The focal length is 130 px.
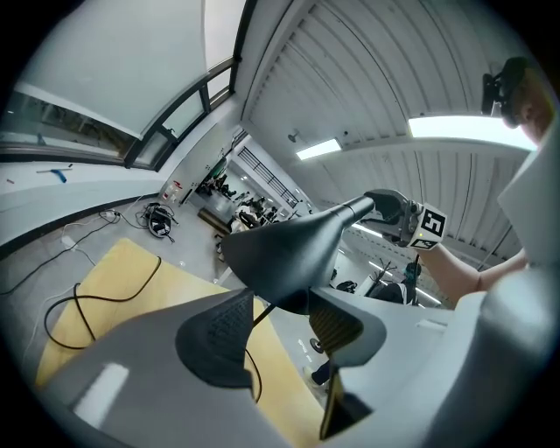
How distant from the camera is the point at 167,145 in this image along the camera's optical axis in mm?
1764

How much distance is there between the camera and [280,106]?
208.6 centimetres

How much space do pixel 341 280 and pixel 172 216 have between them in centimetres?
561.8

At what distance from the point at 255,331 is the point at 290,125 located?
10.646 ft

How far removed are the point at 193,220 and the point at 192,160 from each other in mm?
1228

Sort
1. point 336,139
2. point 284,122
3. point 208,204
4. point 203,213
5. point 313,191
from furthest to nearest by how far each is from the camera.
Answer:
point 313,191
point 208,204
point 203,213
point 284,122
point 336,139

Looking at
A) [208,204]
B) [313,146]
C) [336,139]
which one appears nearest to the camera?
[336,139]

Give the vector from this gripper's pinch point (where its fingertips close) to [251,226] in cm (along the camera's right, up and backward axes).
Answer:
(-43.7, 2.9, -190.6)

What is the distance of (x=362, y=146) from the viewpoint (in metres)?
1.578

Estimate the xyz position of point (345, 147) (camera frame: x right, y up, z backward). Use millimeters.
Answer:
(1109, 1305, -1918)

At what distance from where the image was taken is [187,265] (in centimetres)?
139.9

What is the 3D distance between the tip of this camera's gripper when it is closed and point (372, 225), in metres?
0.262

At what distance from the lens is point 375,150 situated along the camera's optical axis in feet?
4.687

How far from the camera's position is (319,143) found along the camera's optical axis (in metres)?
1.904

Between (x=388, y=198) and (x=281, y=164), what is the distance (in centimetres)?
406.4

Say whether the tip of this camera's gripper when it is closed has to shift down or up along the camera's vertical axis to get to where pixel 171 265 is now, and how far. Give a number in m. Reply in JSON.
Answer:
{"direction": "down", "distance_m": 0.083}

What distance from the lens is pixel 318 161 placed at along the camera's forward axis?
292.0 cm

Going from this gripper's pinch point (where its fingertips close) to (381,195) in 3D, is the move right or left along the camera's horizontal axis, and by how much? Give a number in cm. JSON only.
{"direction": "right", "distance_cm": 23.7}

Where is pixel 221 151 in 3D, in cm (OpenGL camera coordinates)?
(-116.9, 148.3, -237.3)

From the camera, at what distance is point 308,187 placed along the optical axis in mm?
4363

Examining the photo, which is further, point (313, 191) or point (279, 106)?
point (313, 191)

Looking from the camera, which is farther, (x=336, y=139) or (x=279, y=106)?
(x=279, y=106)

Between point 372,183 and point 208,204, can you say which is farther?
point 208,204

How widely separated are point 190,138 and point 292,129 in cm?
208.0

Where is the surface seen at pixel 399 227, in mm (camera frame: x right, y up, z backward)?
(270, -8, -238)

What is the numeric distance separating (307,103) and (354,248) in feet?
16.609

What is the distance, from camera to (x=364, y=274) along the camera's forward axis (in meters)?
4.515
